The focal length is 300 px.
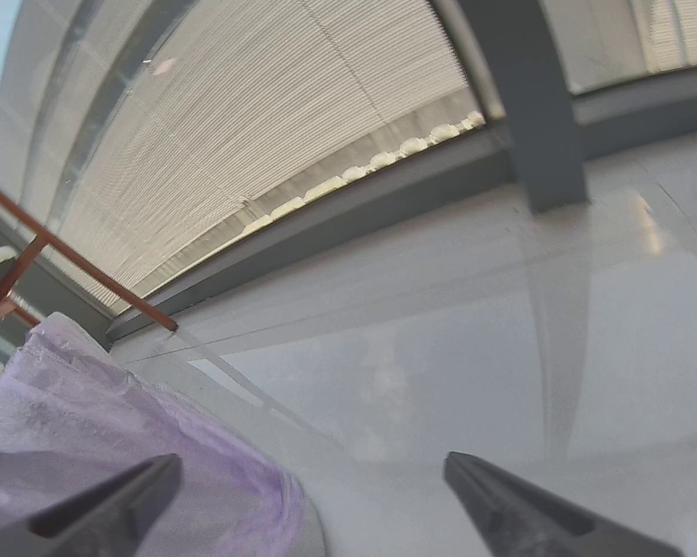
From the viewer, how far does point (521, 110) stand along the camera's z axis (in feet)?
0.697

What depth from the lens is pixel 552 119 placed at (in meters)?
0.208

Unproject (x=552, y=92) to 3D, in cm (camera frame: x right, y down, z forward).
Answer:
(15.8, -14.3, 19.3)

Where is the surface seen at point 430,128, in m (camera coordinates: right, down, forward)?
(0.112, -0.199, 0.385)

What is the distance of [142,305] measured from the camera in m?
0.620

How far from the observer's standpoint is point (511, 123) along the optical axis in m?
0.223

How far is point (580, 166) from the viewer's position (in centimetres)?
22.8

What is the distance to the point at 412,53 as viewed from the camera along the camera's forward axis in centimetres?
32.3

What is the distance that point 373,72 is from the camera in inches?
13.61

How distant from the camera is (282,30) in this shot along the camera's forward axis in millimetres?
318

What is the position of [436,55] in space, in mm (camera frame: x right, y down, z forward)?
(110, -266, 318)

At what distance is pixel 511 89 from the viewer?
203mm
